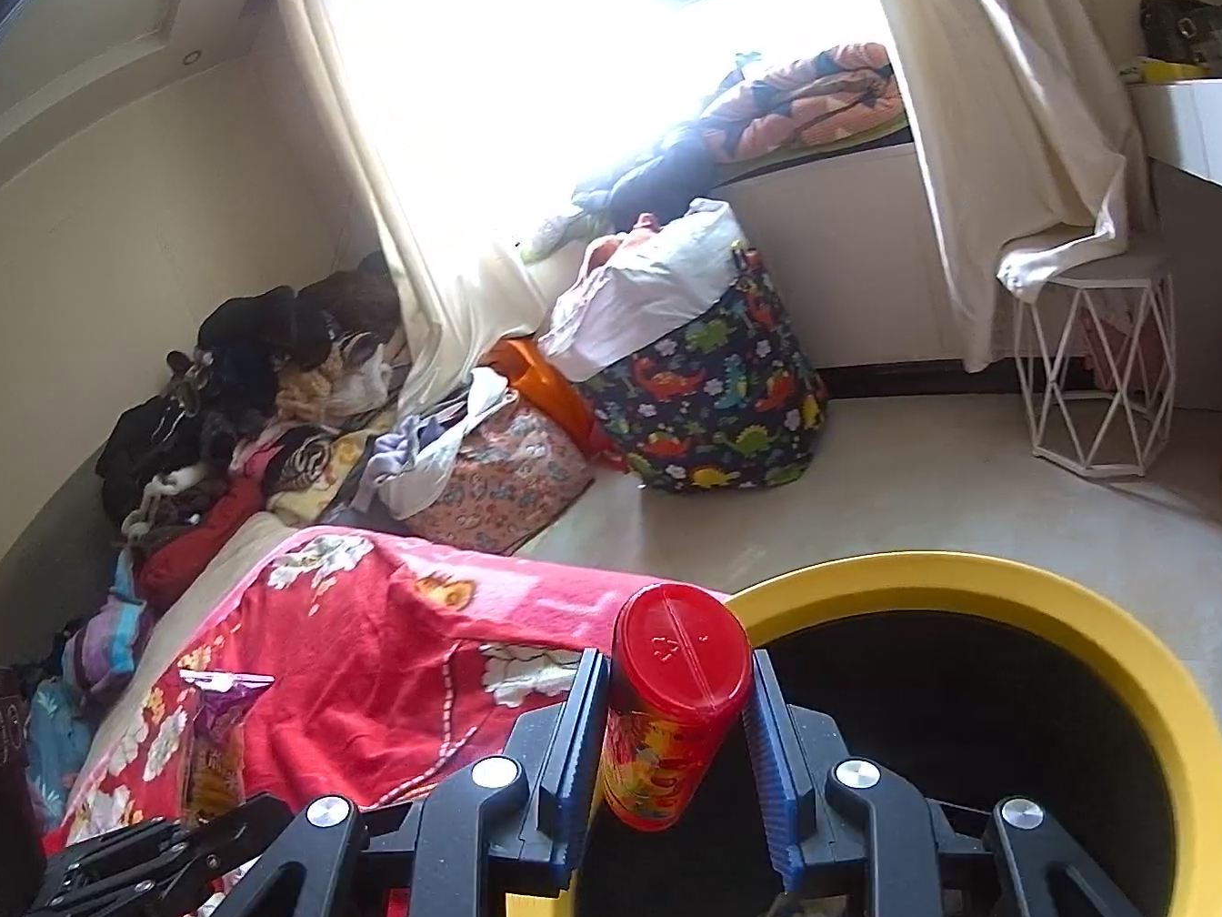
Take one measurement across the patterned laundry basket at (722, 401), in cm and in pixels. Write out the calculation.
Physical span ≈ 49.9 cm
Opposite edges: (639, 474), (794, 338)
Apparent span = √((794 - 639)² + (474 - 338)²) = 206 px
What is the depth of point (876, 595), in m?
0.247
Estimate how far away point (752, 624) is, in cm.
25.8
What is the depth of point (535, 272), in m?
1.621
